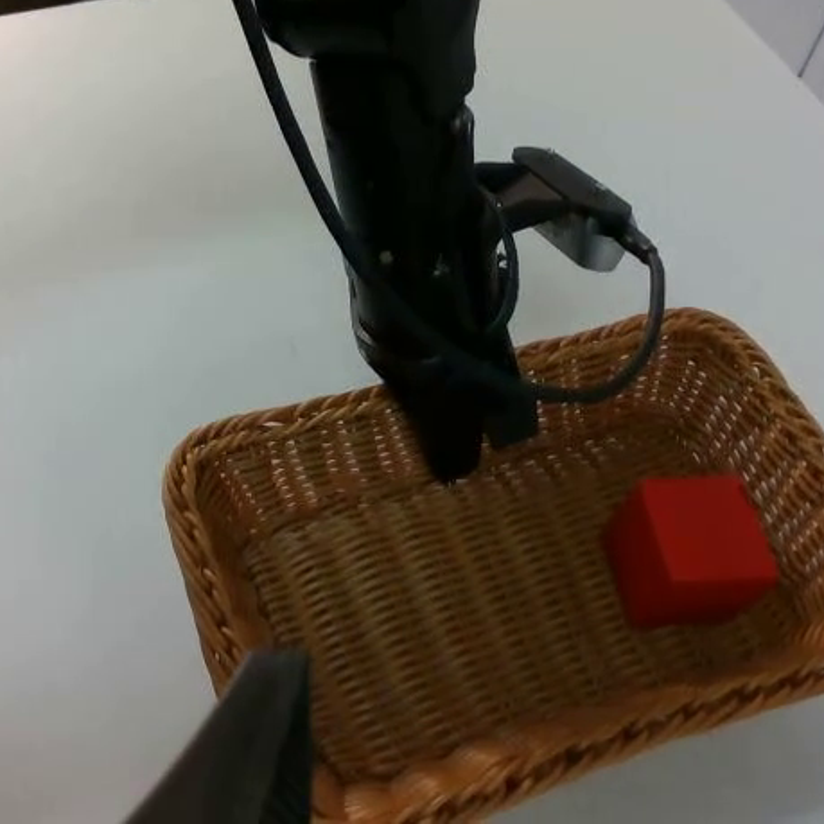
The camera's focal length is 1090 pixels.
Q1. in the image, relative to the basket at x=485, y=675, is the red block at x=688, y=550 left or right?
A1. right

Q2. The red block at x=688, y=550 stays where it is. Does the basket at x=485, y=675 need to move up or down in the image to get there?
A2. up

Q3. Check this for me: is the red block at x=688, y=550 narrower than 4 centimetres?
A3. No

